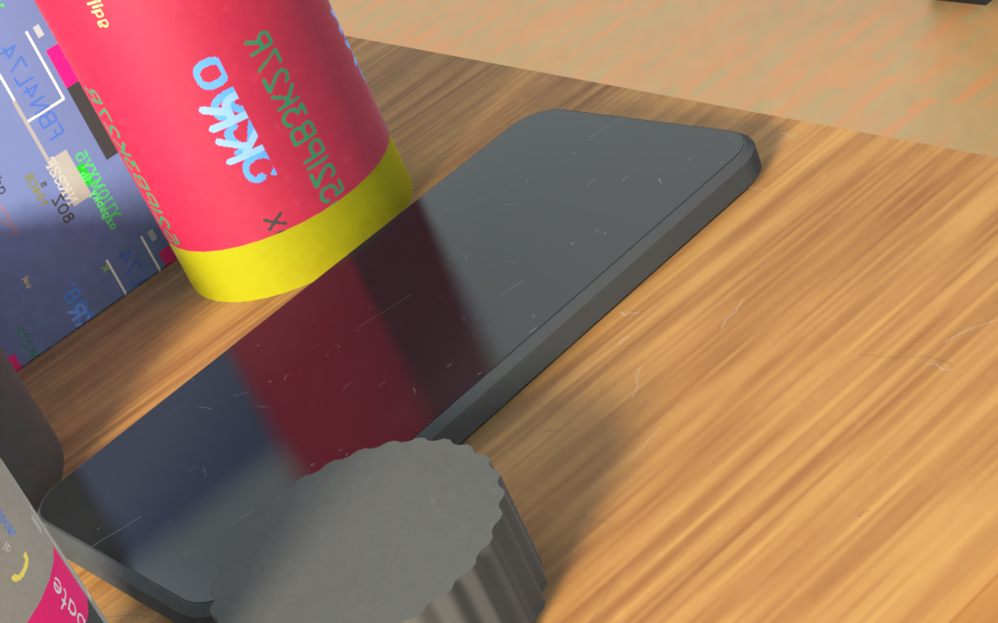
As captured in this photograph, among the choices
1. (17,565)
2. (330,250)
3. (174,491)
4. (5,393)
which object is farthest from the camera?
(330,250)

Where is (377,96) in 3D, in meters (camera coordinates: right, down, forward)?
(-0.034, -0.060, 0.503)

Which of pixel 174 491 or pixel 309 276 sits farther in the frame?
pixel 309 276

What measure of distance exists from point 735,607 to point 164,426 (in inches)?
5.75

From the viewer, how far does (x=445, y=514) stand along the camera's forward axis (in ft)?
0.952

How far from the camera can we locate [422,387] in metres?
0.349

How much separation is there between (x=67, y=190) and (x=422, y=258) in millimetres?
102

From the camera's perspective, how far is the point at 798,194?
0.373 metres

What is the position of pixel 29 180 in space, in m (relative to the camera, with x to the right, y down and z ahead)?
(-0.114, -0.032, 0.433)

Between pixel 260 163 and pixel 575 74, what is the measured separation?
1.712 metres

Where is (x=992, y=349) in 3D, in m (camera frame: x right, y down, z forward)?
(0.084, 0.006, 0.306)

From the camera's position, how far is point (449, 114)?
474 millimetres

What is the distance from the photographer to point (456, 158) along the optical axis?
1.476 feet

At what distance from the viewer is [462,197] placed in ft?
1.348

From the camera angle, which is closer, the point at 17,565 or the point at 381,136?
the point at 17,565

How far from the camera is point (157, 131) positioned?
0.404 meters

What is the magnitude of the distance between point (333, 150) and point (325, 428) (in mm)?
89

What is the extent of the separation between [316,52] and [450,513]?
0.154 metres

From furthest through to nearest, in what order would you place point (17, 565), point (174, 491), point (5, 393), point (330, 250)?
point (330, 250), point (5, 393), point (174, 491), point (17, 565)

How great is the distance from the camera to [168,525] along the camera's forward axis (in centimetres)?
34.2

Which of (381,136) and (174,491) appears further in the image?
(381,136)

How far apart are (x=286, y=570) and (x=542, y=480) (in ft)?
0.174

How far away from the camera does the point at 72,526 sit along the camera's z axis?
35.5 centimetres
